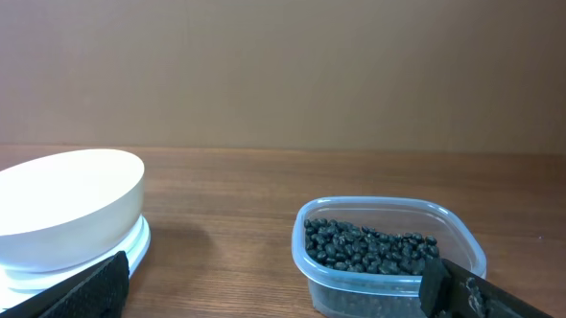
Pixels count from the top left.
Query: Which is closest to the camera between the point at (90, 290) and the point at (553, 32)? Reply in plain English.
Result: The point at (90, 290) is nearer the lens.
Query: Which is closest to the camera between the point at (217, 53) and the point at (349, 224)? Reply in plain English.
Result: The point at (349, 224) is nearer the lens.
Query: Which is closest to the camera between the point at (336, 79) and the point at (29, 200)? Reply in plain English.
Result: The point at (29, 200) is nearer the lens.
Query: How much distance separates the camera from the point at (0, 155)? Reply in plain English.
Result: The camera is 0.636 metres from the point at (0, 155).
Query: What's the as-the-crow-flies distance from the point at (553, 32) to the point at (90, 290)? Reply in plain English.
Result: ~0.703 metres
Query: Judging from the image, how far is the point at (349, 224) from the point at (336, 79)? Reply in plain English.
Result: I get 0.331 metres.
